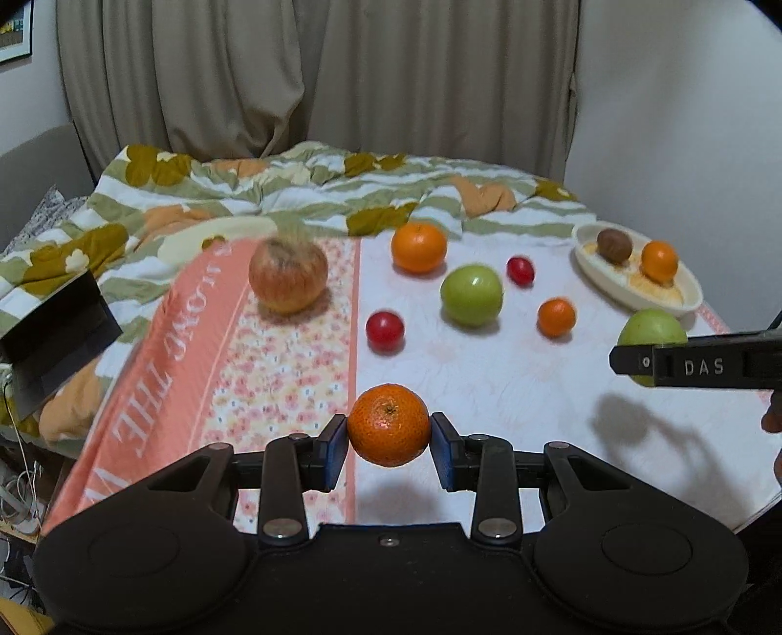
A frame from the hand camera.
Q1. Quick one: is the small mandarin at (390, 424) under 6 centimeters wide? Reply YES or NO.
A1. YES

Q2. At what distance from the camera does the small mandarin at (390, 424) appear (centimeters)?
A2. 13.0 centimeters

